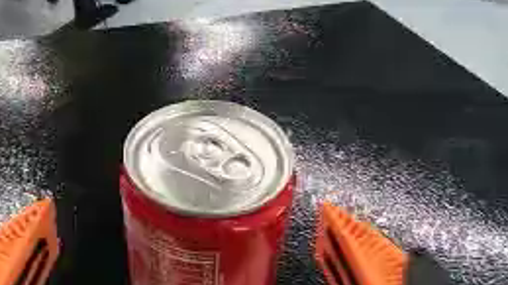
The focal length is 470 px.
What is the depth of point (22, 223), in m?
0.170
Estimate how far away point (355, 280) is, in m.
0.153
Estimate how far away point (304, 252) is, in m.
0.245
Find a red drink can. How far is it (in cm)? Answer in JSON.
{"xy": [208, 166], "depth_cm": 15.1}
